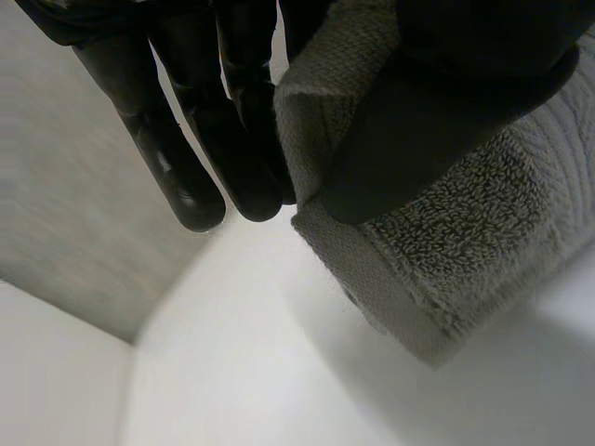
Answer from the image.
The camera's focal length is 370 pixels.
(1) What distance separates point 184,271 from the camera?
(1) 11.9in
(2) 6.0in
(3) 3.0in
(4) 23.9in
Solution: (4)
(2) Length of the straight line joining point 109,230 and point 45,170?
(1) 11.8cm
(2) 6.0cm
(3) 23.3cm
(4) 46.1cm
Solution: (1)
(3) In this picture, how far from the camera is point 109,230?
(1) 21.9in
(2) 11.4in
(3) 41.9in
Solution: (1)
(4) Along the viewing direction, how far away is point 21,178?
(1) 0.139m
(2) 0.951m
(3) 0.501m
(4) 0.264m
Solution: (3)
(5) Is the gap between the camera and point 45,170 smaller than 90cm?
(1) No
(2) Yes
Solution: (2)
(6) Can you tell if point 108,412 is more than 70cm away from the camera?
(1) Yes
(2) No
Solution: (2)
